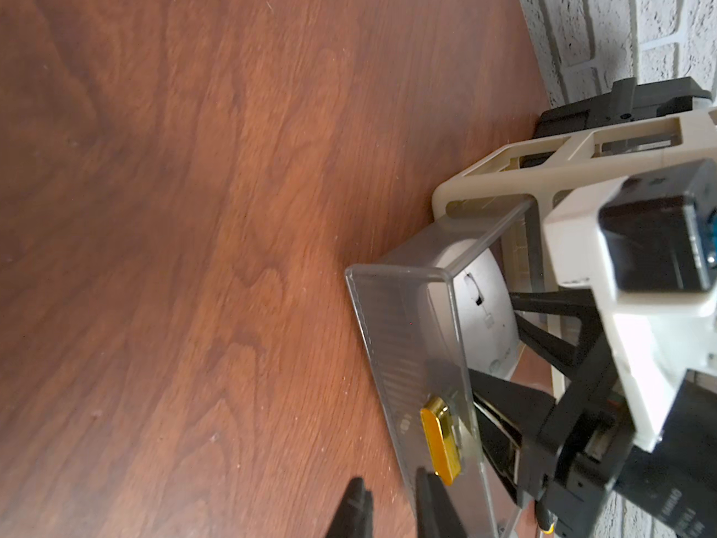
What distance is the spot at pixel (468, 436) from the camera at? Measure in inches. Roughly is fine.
Roughly 7 inches.

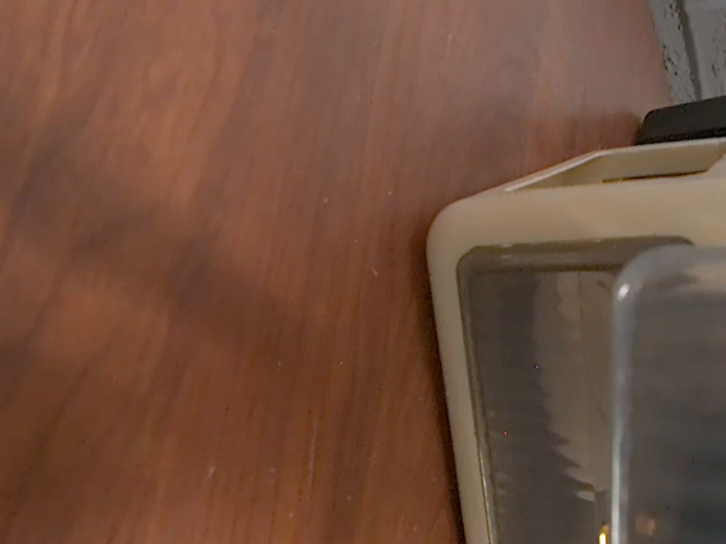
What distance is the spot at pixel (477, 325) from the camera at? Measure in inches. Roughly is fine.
Roughly 8 inches.

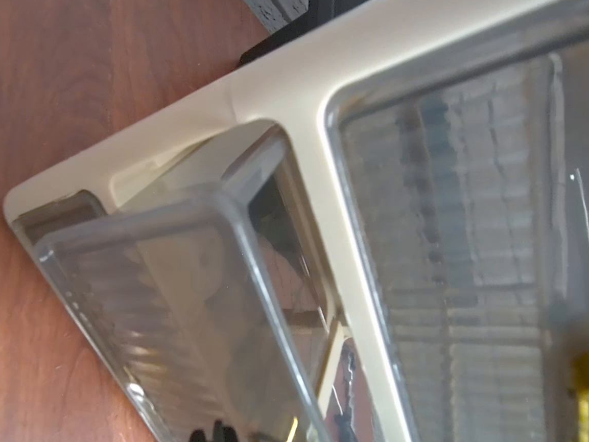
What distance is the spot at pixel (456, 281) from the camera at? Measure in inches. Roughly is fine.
Roughly 4 inches.

